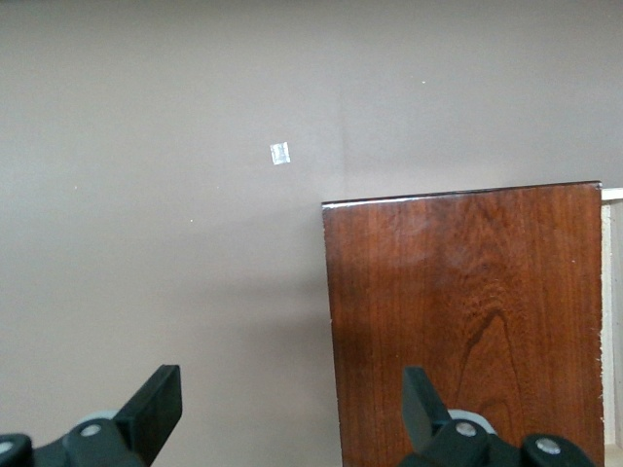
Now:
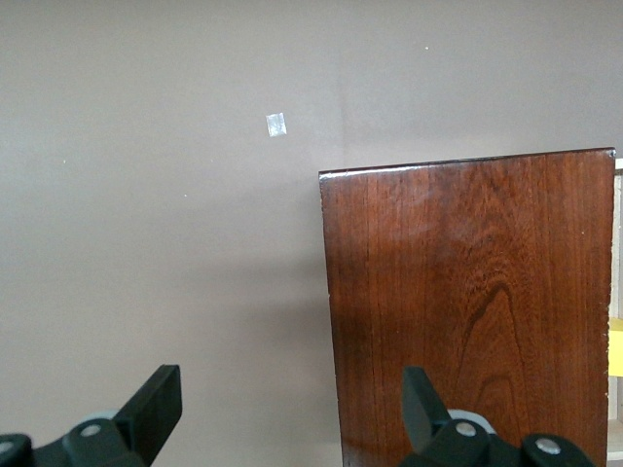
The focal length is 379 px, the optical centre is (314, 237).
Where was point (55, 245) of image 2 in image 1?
[64, 268]
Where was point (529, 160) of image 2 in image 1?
[520, 192]
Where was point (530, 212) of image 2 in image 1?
[522, 241]
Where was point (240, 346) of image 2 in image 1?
[243, 369]
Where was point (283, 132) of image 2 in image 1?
[287, 161]
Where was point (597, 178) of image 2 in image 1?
[585, 209]
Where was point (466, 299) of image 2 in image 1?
[463, 324]
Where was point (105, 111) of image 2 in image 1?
[116, 140]
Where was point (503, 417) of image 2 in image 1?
hidden
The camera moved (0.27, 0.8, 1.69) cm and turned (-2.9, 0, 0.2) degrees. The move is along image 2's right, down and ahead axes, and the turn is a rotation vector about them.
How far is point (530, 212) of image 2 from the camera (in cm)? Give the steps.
Match in image 1: (522, 241)
Lens distortion: small
With the camera's turn undone = (522, 241) rotated by (2.9, 0, -0.2) degrees = (522, 221)
Shift in y = 221 - 212 = 9 px, too small to triangulate
Estimated depth: about 33.1 cm
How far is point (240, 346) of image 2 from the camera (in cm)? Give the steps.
Match in image 1: (243, 369)
Lens distortion: small
With the camera's turn undone = (243, 369) rotated by (2.9, 0, -0.2) degrees = (245, 348)
Shift in x = 245 - 240 = 5 px, too small to triangulate
Estimated depth: about 58.1 cm
